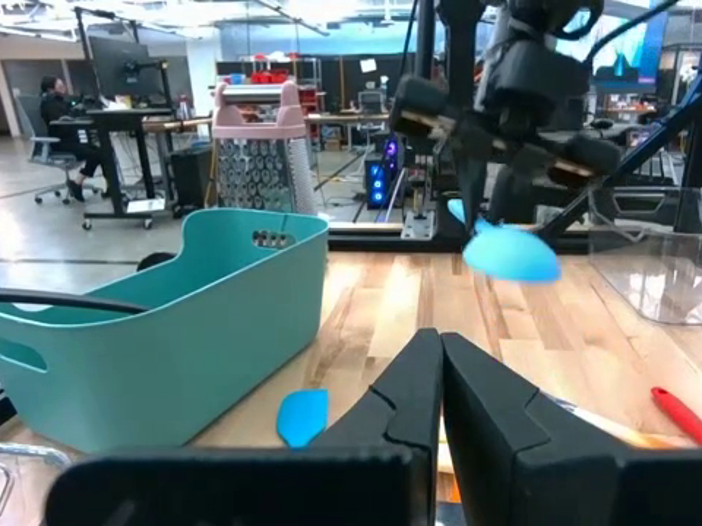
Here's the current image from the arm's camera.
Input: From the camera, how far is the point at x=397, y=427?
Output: About 6.3 centimetres.
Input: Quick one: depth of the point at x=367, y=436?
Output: About 6.1 centimetres.
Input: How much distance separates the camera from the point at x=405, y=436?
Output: About 6.0 centimetres.
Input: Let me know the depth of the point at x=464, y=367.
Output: About 8.5 centimetres.
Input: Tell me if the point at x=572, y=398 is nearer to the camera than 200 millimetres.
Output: No.
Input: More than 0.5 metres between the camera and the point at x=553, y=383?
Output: No.
